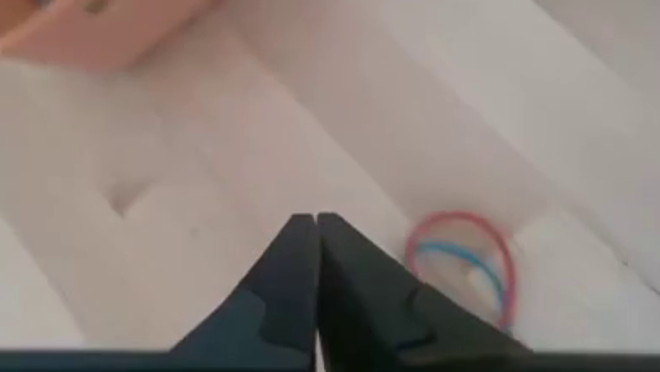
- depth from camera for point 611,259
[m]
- 0.210 metres
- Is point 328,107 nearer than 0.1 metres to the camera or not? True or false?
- false
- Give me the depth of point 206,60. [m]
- 0.240 metres
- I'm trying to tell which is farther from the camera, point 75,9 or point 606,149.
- point 606,149
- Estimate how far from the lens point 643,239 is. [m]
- 0.209 metres
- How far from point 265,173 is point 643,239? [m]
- 0.141 metres
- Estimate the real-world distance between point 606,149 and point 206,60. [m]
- 0.164 metres
